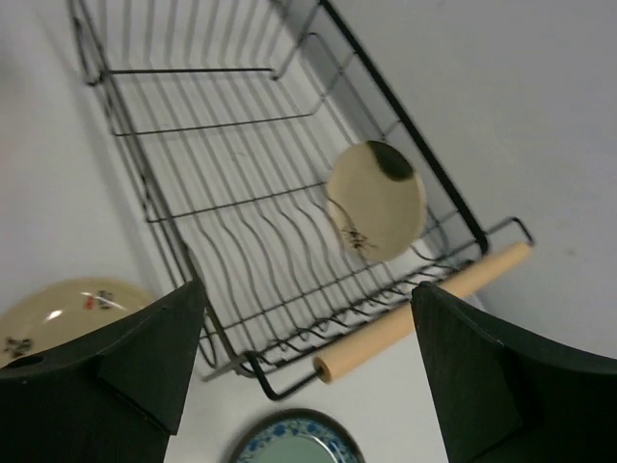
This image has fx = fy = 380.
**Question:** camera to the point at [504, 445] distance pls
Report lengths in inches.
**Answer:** Around 3.2 inches

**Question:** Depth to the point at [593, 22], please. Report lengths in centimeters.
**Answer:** Around 43.0 centimeters

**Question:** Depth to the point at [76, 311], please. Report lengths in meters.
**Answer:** Around 0.345 meters

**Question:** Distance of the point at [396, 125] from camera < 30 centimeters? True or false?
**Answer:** False

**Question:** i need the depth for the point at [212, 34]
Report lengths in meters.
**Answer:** Around 0.604 meters

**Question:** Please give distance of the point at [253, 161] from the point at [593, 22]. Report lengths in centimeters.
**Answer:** Around 43.7 centimeters

